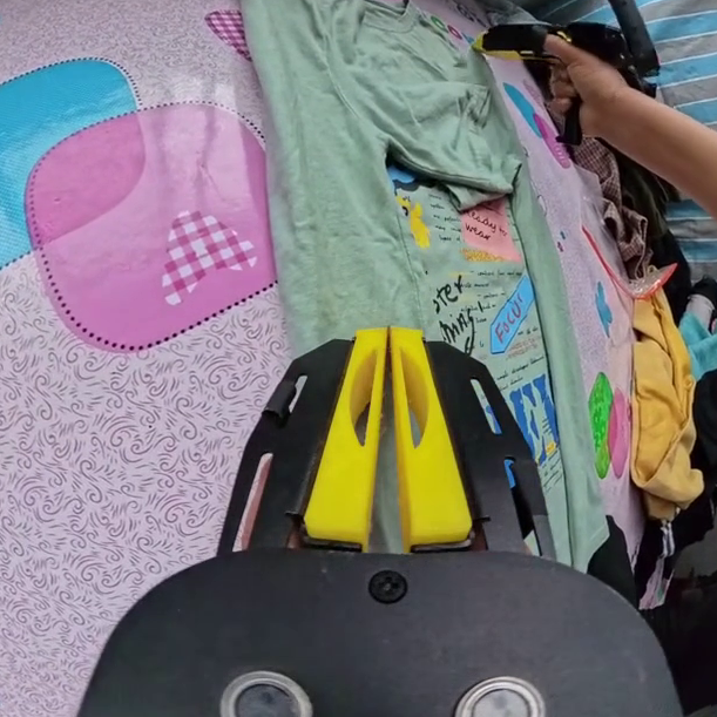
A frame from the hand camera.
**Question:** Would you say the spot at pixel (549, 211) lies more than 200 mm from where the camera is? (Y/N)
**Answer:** Y

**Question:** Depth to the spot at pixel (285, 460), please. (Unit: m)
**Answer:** The camera is 0.077 m from the spot at pixel (285, 460).

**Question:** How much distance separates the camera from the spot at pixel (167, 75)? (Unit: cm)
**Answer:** The depth is 14.7 cm.

